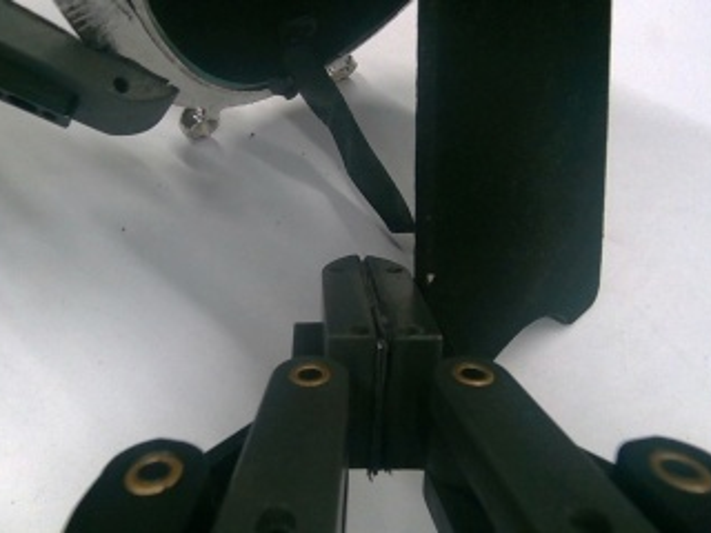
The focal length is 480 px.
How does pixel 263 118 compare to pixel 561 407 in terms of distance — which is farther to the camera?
pixel 263 118

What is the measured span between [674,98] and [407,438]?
0.190 meters

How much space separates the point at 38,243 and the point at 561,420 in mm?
147

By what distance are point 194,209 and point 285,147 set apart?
38mm

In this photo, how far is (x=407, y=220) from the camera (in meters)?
0.144

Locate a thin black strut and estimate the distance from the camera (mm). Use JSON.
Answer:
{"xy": [356, 149], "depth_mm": 139}

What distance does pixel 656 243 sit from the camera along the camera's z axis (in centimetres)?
15.6

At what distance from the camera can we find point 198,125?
15.3 cm

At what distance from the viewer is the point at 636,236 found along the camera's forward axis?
156 mm

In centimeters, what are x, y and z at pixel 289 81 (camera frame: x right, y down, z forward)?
(-1.8, -5.1, 13.2)

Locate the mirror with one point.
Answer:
[261, 36]

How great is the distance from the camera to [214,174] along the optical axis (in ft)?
0.492

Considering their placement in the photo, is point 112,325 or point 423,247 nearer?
point 423,247

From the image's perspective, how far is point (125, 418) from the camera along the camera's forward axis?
10.9 cm

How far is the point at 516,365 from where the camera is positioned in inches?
5.06

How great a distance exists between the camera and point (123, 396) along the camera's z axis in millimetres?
112

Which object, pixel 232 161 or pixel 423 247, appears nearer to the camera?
pixel 423 247

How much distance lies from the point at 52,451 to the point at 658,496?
0.372ft

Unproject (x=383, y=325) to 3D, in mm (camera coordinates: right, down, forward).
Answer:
(4, 9, 76)
